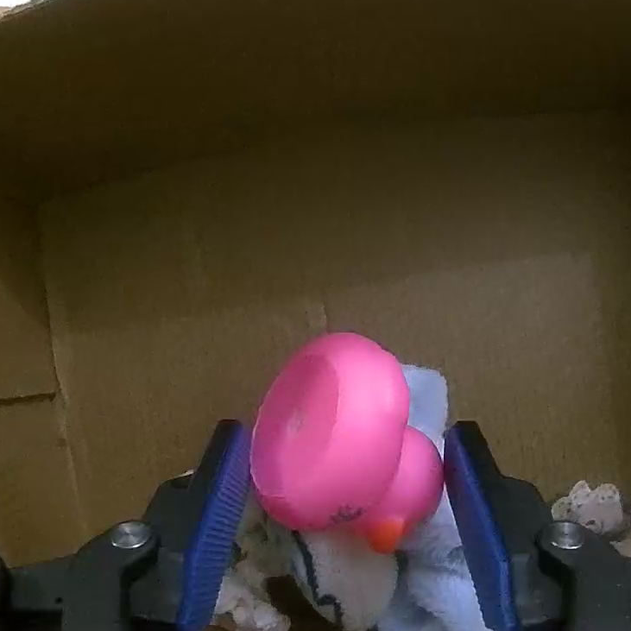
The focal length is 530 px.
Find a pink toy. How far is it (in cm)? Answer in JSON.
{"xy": [337, 452], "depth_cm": 10.0}
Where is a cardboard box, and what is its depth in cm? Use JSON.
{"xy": [591, 175], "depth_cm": 19.2}
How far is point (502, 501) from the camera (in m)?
0.088
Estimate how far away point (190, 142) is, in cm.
17.4
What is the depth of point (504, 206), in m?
0.190
